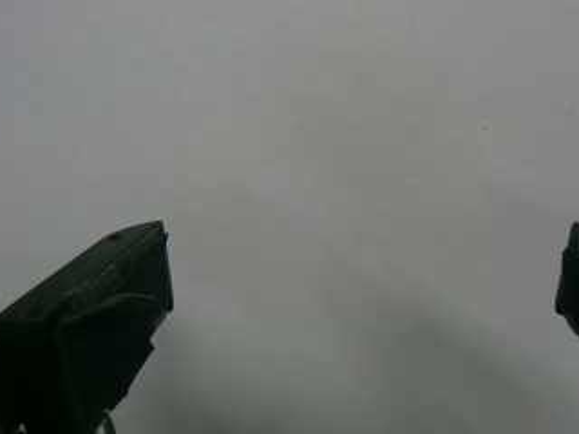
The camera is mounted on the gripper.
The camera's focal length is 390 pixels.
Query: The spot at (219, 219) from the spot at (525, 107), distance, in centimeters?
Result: Approx. 14.0 cm
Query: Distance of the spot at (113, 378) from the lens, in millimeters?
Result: Approx. 72 mm
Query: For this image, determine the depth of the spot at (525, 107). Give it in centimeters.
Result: Approx. 16.3 cm
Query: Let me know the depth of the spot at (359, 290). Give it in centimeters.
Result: Approx. 14.9 cm
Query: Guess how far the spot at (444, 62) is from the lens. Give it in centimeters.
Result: Approx. 17.5 cm
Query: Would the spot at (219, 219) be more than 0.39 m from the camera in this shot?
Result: No
